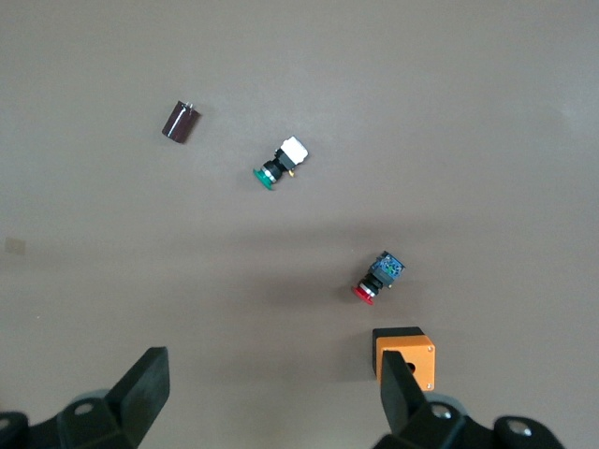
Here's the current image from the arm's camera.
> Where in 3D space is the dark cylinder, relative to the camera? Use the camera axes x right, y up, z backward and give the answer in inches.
(-6.6, 5.7, -19.5)
